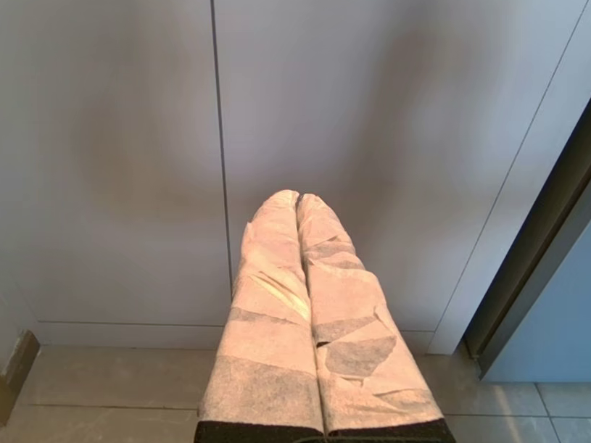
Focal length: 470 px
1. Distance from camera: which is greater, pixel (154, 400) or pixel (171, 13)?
pixel (154, 400)
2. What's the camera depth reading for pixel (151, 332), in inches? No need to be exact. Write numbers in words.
forty-three inches
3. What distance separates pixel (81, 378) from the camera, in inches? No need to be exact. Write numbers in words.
forty-one inches
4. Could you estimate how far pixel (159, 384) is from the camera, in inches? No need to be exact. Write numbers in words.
forty-two inches
